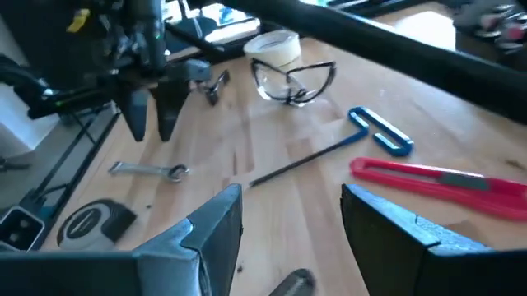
Prompt: Someone facing the camera is told to glance toward the silver wrench seen at (170, 173). With 12 o'clock straight ahead, should they glance nearer 9 o'clock or 3 o'clock?
Response: 3 o'clock

Prompt: To bring the blue-handled hex key seen at (359, 111) into the middle of the view after focusing on the silver wrench seen at (170, 173), should I tell the operator to pan left or right?
Response: right

